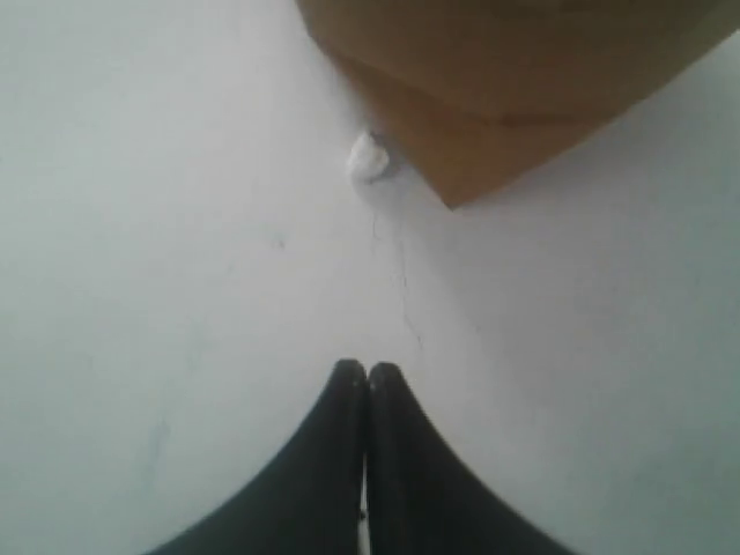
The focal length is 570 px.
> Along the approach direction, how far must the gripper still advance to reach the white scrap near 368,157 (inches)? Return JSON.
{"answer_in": 7.4}
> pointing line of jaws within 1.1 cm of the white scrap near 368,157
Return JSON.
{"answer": false}
